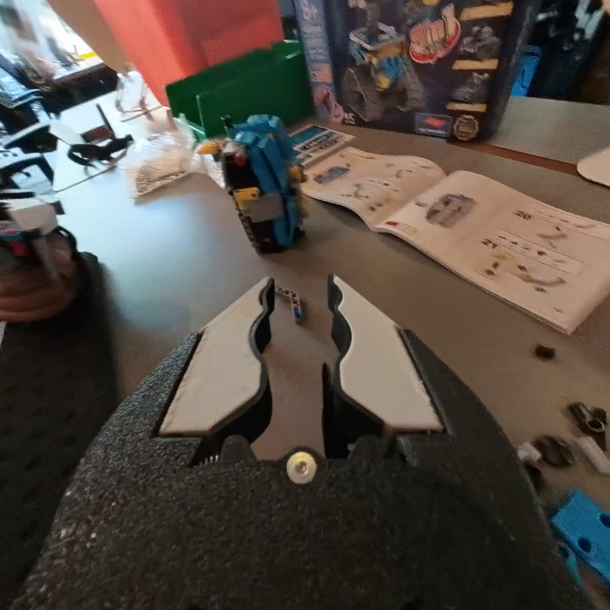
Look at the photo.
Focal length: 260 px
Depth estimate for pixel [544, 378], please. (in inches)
Looks like 7 inches.
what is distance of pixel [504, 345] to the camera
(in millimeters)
The depth is 184 millimeters.
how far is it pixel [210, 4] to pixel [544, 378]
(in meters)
Somewhere around 0.81 meters.
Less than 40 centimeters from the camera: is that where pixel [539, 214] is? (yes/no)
Yes
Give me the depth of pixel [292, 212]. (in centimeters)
About 25 centimeters from the camera.
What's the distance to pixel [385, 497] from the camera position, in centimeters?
I'd estimate 5 centimeters.
